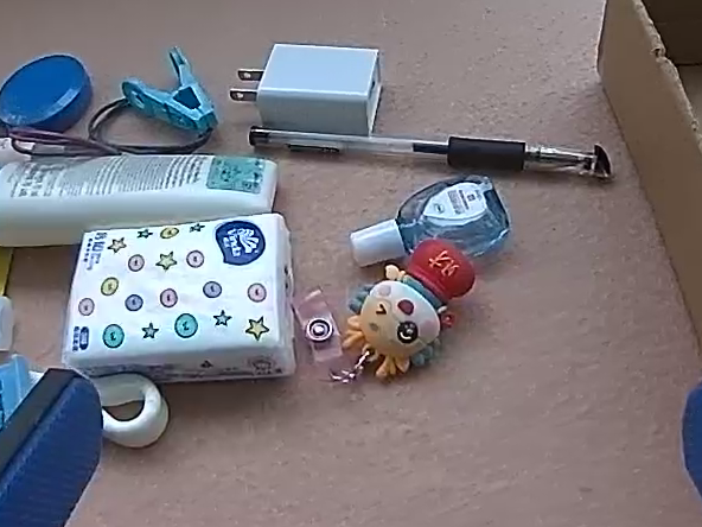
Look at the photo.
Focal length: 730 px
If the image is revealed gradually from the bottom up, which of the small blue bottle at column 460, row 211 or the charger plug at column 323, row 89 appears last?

the charger plug

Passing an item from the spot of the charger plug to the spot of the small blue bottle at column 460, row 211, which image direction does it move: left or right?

right

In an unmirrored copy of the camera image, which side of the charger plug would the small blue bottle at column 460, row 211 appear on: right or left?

right

